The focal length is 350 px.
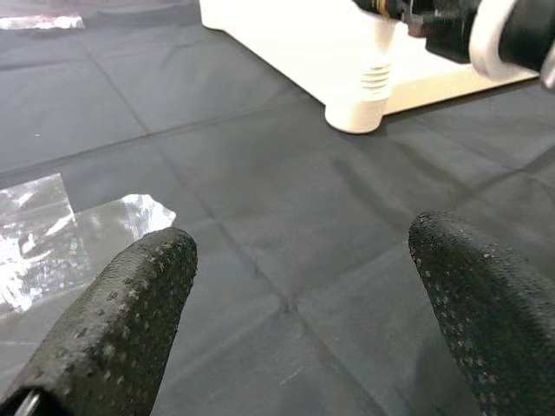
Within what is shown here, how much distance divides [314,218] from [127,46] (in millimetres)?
360

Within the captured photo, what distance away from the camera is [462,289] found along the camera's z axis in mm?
78

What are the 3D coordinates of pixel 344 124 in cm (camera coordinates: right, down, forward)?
(6.0, -7.5, 32.5)

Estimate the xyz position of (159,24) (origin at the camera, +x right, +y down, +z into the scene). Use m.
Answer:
(-0.174, -0.264, 0.512)

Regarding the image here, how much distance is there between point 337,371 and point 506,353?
12.1cm

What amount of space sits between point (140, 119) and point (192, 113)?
0.048 meters

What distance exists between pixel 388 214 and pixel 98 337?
227 mm

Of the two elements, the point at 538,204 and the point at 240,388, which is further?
the point at 538,204

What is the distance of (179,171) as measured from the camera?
27.4cm

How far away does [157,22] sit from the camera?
1.695ft

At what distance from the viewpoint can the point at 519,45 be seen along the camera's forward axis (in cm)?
16.8

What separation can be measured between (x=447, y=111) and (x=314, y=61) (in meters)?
0.154

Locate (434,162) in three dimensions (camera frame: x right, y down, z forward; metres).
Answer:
(0.136, -0.038, 0.309)

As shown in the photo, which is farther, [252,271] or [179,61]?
[179,61]

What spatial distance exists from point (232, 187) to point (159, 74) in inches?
8.29

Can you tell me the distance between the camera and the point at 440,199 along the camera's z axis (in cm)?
27.4

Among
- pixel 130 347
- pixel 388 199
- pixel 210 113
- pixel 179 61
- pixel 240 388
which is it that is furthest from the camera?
pixel 179 61

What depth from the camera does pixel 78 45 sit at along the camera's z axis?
0.434m

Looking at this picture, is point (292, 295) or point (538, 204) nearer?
point (292, 295)

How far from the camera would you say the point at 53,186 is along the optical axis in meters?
0.247

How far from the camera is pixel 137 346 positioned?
66 mm

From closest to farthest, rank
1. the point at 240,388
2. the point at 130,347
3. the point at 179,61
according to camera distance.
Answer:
1. the point at 130,347
2. the point at 240,388
3. the point at 179,61

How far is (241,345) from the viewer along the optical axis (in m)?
0.179
